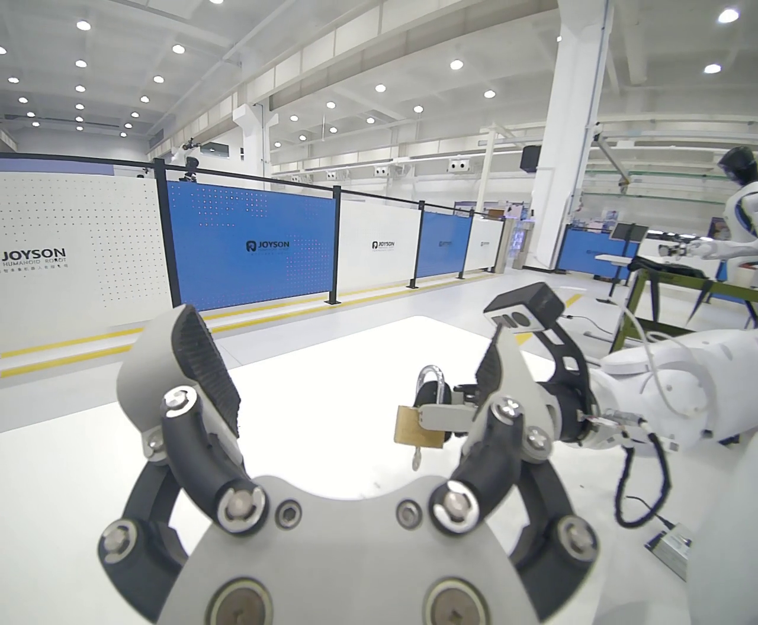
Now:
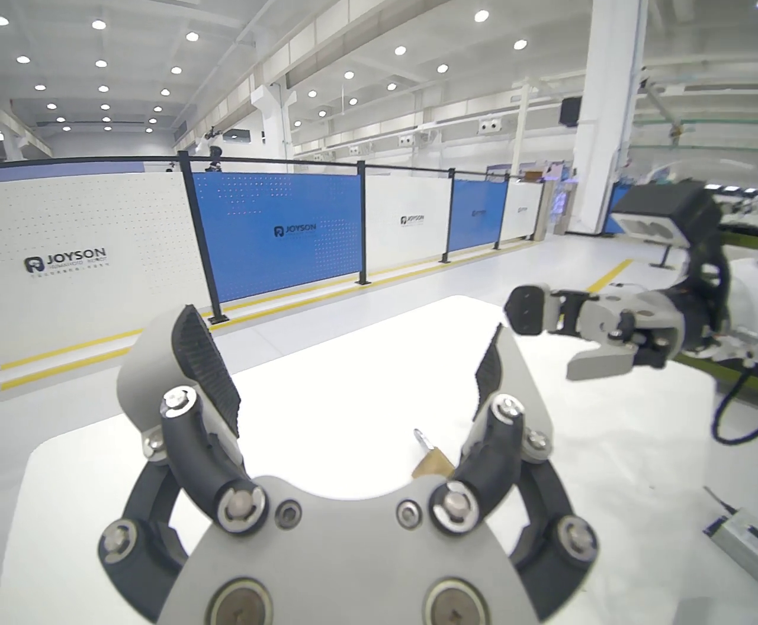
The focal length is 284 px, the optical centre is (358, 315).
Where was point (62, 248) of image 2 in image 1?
[20, 246]
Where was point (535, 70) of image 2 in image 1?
[501, 118]
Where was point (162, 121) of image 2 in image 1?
[138, 126]
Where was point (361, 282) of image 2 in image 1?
[331, 301]
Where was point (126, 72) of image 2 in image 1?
[106, 75]
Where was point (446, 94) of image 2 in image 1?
[420, 133]
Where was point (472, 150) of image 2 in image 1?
[442, 186]
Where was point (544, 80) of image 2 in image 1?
[508, 128]
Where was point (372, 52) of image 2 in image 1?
[354, 87]
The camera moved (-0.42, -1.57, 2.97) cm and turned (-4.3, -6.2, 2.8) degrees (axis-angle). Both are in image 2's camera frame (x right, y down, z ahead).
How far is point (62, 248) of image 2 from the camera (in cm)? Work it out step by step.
Same point in image 1: (20, 246)
Lens distortion: too large to triangulate
Depth: about 149.5 cm
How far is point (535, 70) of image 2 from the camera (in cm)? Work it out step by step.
Same point in image 1: (501, 118)
Lens distortion: too large to triangulate
Depth: about 478.9 cm
